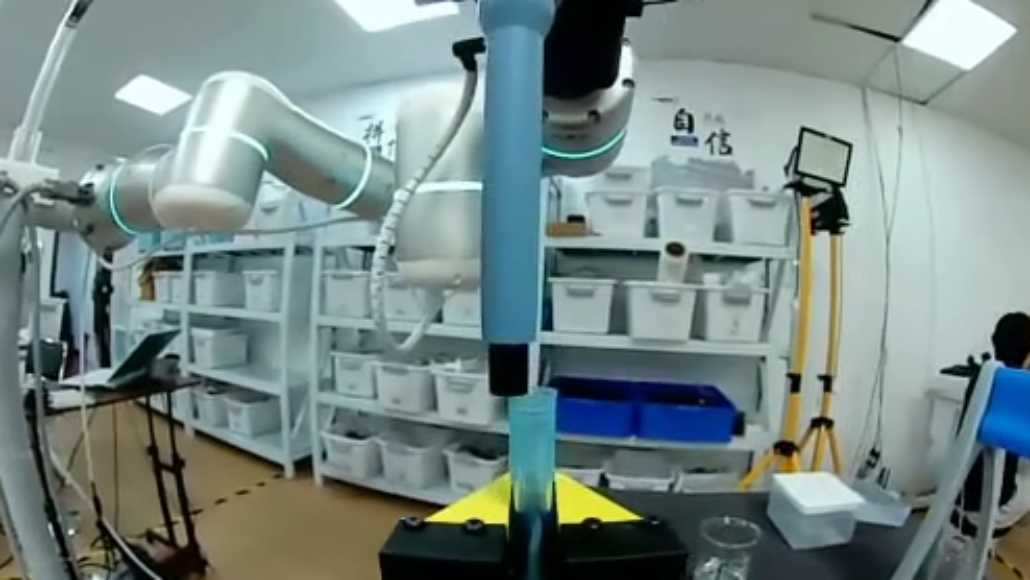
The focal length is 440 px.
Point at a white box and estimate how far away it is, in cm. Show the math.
Position in the image: (580, 301)
Edges: (553, 305), (609, 305)
Size in pixels = 609 − 553 = 56 px
True size ≈ 24.3 cm
Depth = focal length × true size / size in pixels = 440 × 24.3 / 56 = 190.9 cm
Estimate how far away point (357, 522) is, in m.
1.834
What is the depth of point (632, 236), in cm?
189.6
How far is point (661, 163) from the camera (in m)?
2.275
